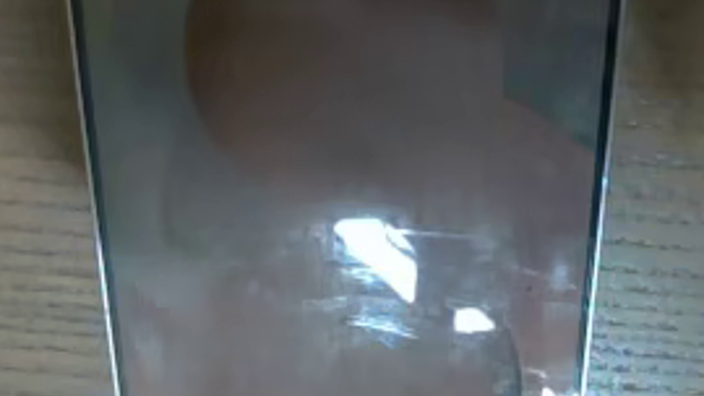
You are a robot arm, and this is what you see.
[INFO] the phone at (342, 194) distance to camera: 12.7 cm
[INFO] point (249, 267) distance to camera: 13.3 cm
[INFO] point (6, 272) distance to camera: 14.8 cm
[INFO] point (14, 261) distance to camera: 14.7 cm
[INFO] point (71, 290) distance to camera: 14.8 cm
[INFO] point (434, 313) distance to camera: 13.2 cm
